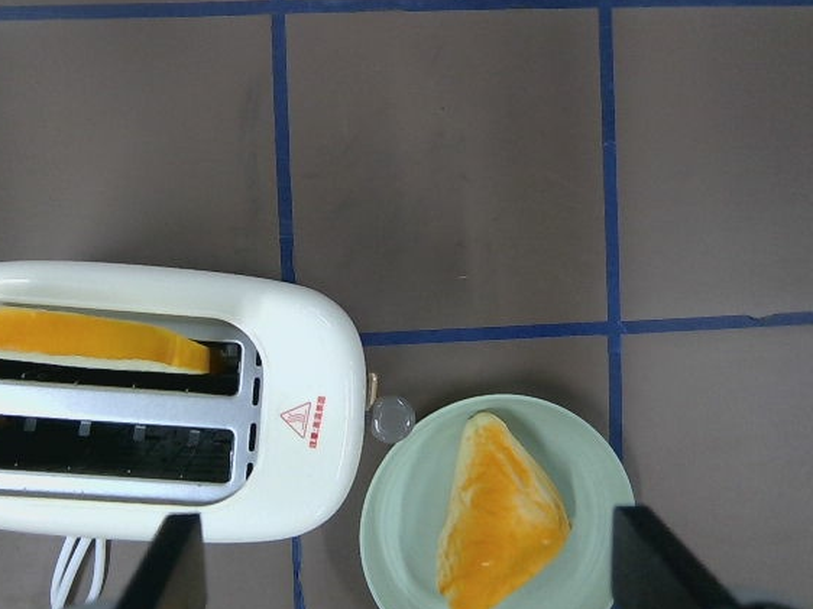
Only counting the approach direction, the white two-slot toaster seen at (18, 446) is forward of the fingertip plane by 18.6 cm.
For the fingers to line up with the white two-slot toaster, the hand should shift 18.7 cm to the left.
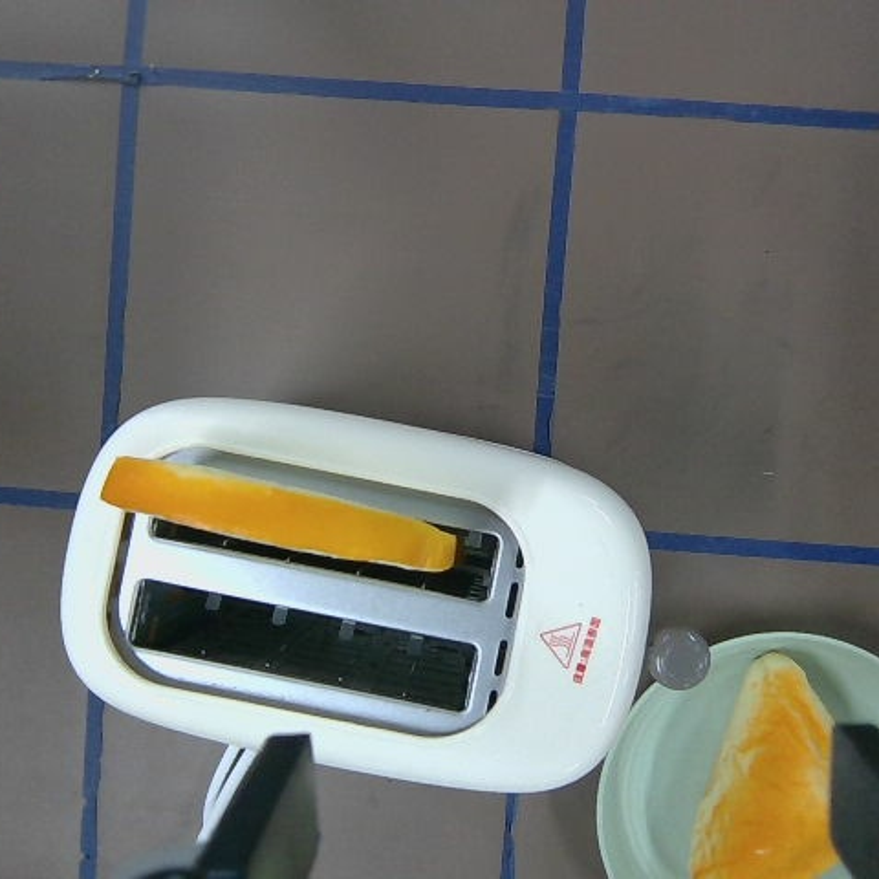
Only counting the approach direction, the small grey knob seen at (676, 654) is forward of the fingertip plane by 16.3 cm.
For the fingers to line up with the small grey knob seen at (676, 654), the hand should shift 5.4 cm to the right.
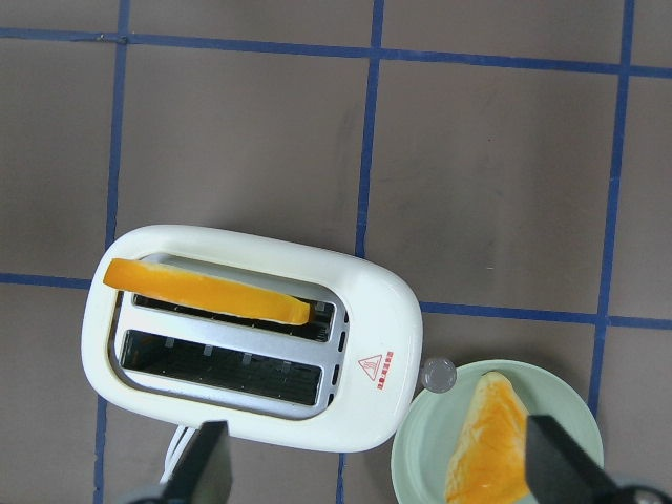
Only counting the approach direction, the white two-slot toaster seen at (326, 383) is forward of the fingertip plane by 15.0 cm.
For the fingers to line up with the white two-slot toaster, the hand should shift 2.1 cm to the left.
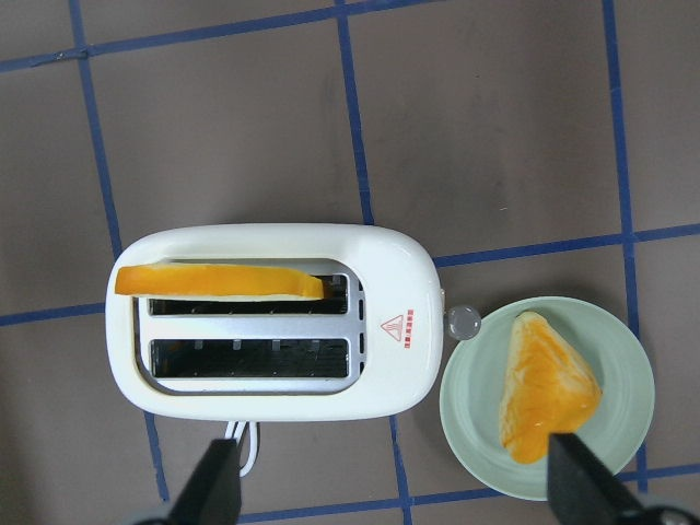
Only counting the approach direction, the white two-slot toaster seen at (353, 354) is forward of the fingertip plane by 16.5 cm.
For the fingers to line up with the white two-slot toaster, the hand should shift 1.2 cm to the left.
